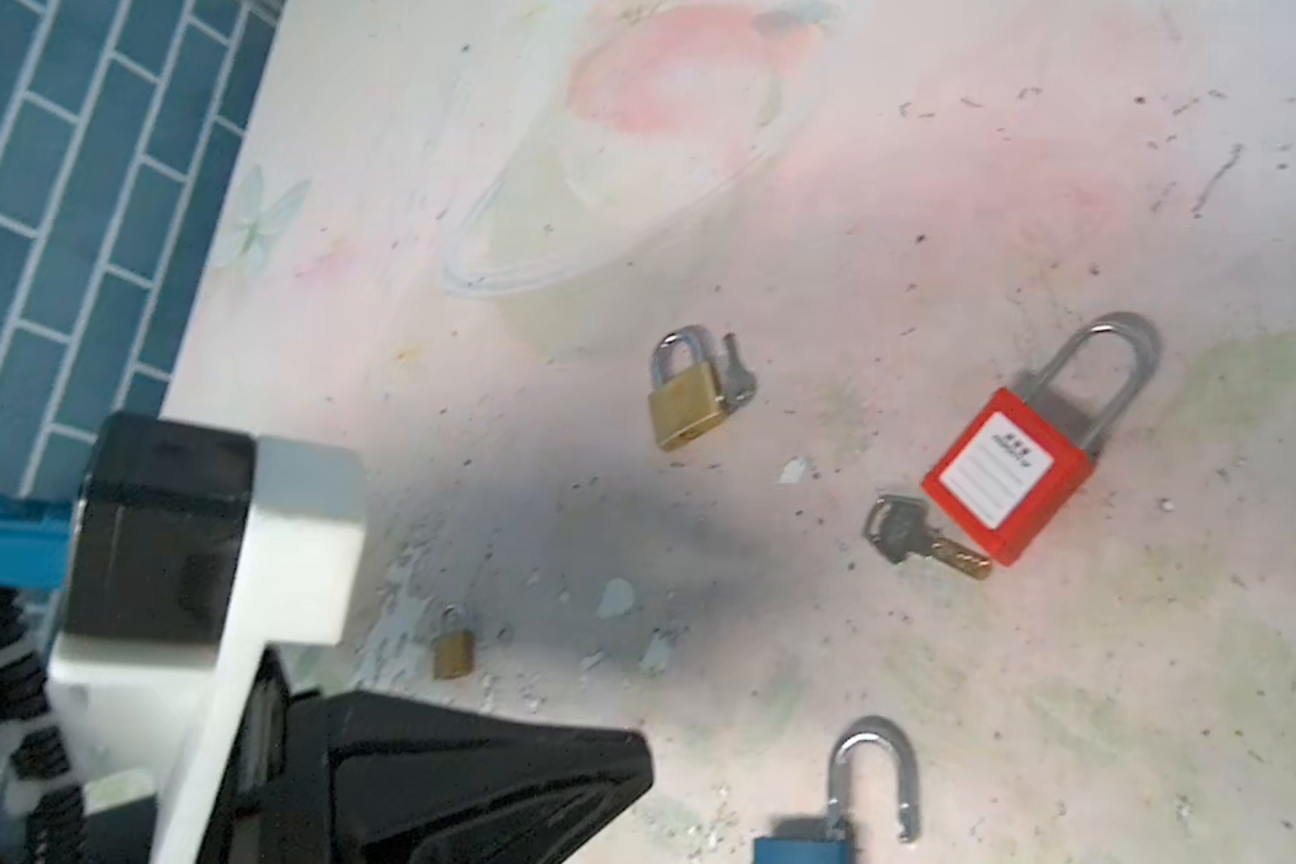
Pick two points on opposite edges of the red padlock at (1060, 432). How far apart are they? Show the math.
Real size ≈ 3.6 cm
Opposite edges: (1011, 390), (1094, 461)
Size in the image = √((1094 - 1011)² + (461 - 390)²) = 109 px
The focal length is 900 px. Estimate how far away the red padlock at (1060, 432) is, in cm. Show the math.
Distance = focal length × real size / size in the image = 900 × 3.6 / 109 = 29.7 cm
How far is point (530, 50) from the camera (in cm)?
56.7
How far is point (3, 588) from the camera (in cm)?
16.3
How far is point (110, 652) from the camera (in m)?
0.158
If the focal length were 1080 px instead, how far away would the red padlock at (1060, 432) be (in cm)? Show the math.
Distance = focal length × real size / size in the image = 1080 × 3.6 / 109 = 35.7 cm
